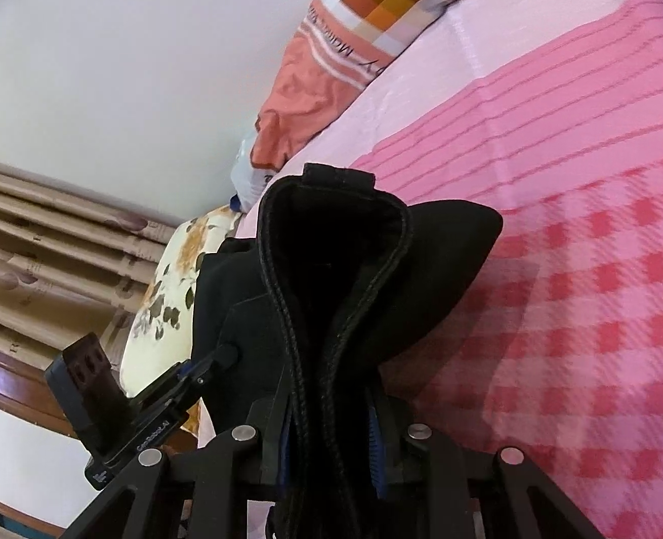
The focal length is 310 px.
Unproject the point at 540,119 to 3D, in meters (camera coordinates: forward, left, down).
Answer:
(0.136, -0.120, -0.090)

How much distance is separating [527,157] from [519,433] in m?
0.142

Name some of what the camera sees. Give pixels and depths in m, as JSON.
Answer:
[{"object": "floral pillow", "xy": [168, 293], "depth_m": 0.783}, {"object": "pants", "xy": [330, 262], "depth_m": 0.124}]

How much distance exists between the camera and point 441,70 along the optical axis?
0.236 m

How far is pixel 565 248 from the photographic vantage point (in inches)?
4.38

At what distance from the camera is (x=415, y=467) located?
66 mm

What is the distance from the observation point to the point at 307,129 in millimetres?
477

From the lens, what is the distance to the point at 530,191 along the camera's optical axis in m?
0.136

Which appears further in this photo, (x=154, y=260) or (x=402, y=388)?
(x=154, y=260)

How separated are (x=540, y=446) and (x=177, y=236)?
103.8 cm

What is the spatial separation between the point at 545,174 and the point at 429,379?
12.8cm

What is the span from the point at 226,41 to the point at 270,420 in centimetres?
63.1

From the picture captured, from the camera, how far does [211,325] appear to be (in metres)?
0.245

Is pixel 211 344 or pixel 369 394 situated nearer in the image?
pixel 369 394

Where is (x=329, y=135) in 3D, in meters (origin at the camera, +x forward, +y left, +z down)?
(0.433, 0.003, -0.199)

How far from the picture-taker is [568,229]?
11.1cm

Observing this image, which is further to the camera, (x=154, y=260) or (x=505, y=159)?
(x=154, y=260)

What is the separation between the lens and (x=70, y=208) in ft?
2.915
